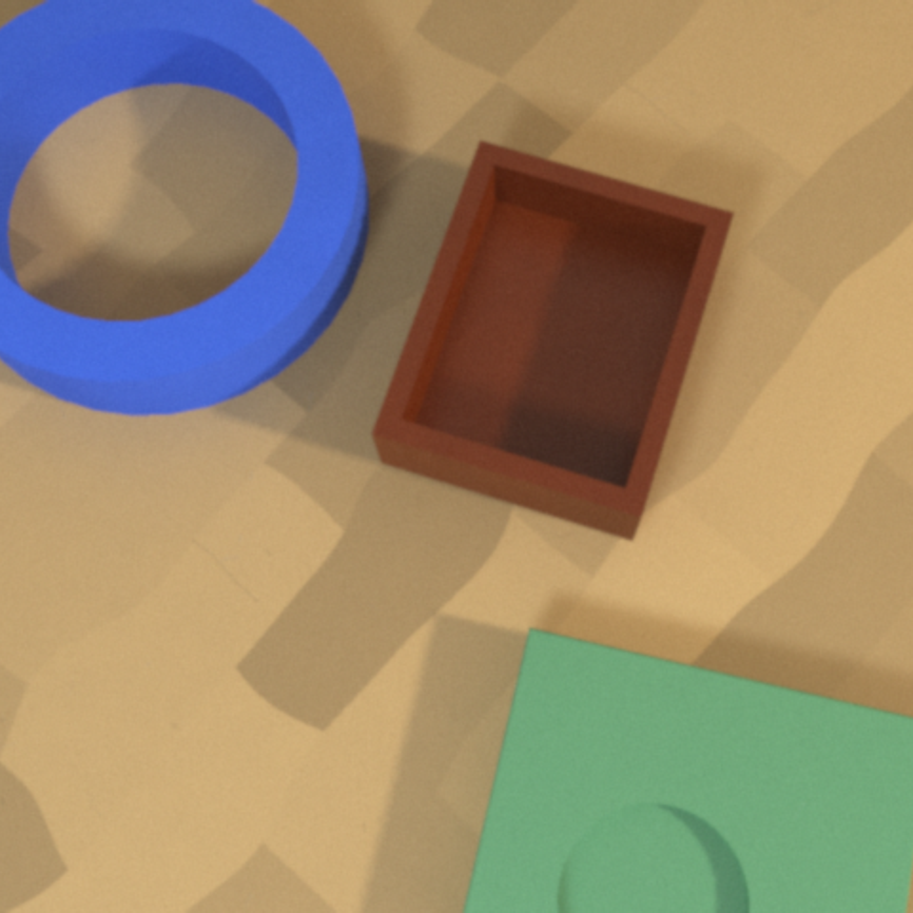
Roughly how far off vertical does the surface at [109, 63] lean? 0 degrees
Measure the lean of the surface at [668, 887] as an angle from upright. 90 degrees
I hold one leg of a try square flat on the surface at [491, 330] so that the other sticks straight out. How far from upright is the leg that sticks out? 0 degrees
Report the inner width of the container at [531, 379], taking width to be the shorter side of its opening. 5 cm
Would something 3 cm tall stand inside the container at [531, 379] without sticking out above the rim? no
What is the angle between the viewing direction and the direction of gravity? 17 degrees
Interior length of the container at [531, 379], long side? 7 cm
